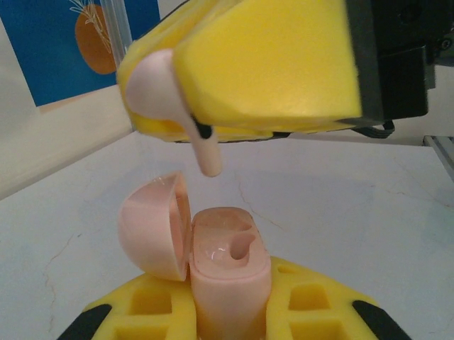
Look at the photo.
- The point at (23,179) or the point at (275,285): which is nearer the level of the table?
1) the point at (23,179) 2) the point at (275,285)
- 1) the point at (23,179)
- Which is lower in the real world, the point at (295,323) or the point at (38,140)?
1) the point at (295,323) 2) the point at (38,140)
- 2) the point at (38,140)
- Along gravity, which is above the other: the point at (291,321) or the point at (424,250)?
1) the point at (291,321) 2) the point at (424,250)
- 1) the point at (291,321)
